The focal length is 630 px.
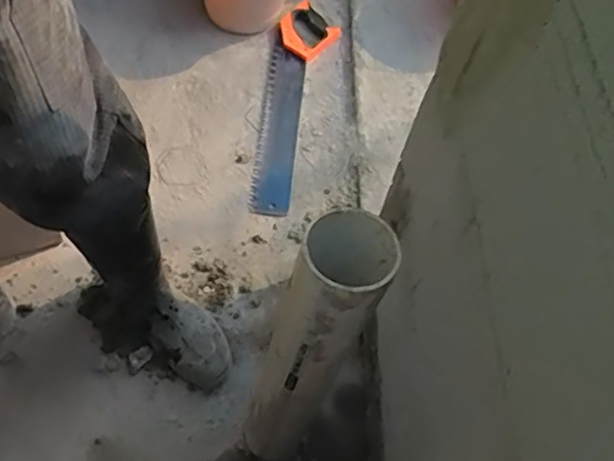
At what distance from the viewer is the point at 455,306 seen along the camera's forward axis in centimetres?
64.6

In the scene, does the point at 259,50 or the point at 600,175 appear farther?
the point at 259,50

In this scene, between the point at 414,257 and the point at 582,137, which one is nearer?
the point at 582,137

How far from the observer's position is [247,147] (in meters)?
1.221

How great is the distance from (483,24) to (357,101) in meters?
0.701

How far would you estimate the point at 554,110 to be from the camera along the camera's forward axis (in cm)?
48.3

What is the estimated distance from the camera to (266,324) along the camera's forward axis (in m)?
1.009

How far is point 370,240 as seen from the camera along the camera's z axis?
1.714 feet

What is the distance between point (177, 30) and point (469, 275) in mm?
1059

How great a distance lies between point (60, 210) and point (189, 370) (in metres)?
0.402

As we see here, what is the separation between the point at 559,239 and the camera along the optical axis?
1.466ft

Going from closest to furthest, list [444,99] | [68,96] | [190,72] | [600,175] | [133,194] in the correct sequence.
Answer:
1. [600,175]
2. [68,96]
3. [133,194]
4. [444,99]
5. [190,72]

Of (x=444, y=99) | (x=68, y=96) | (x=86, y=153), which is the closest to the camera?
(x=68, y=96)

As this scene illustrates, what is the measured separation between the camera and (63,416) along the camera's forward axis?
2.885 ft

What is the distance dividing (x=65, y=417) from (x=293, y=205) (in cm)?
53.1

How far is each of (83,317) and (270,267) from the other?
1.045 ft

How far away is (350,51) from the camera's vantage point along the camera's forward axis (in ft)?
4.668

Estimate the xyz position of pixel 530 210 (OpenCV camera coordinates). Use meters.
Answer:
(0.161, -0.015, 0.486)

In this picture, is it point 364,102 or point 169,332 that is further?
point 364,102

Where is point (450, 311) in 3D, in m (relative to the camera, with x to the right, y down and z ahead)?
(0.141, 0.081, 0.658)

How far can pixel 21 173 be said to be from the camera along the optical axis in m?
0.544

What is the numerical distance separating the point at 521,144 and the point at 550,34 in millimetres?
83

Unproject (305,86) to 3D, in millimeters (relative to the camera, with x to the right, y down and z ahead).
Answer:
(-6, -308, 1355)
